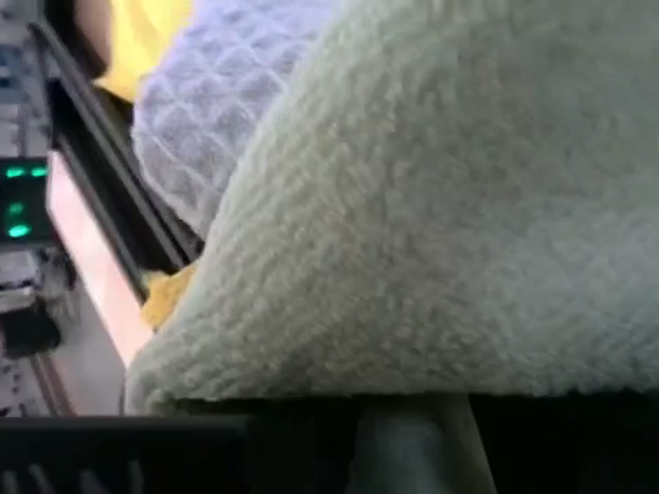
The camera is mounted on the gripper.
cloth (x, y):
column 330, row 316
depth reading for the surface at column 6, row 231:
275 centimetres
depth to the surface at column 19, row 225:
277 centimetres
